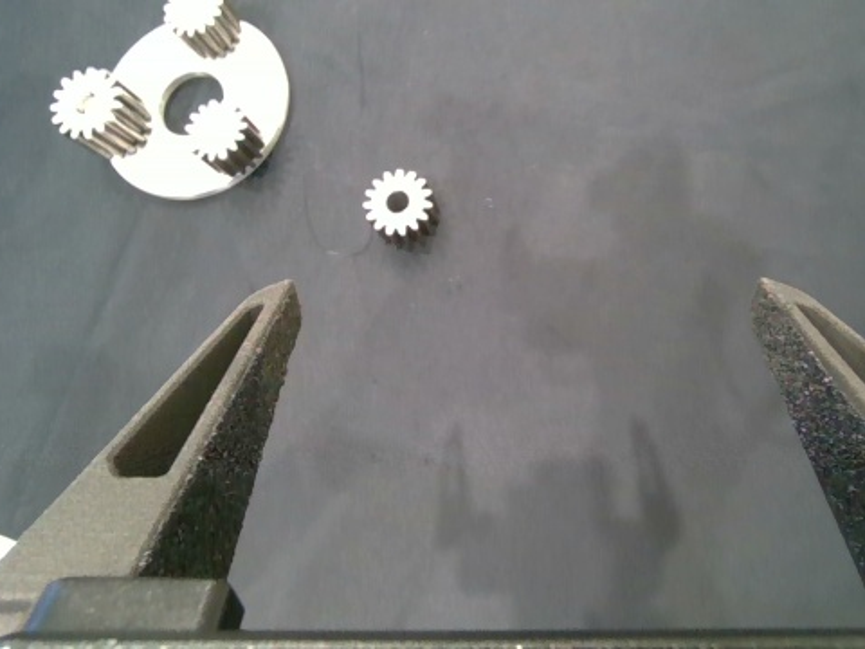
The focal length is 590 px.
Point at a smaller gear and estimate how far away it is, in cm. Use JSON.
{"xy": [397, 204], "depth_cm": 35.6}
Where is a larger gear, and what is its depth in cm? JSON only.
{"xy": [100, 110], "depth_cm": 37.2}
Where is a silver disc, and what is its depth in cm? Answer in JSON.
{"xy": [256, 91], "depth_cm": 39.7}
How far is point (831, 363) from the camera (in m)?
0.10
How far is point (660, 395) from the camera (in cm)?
33.1
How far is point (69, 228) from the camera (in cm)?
40.7
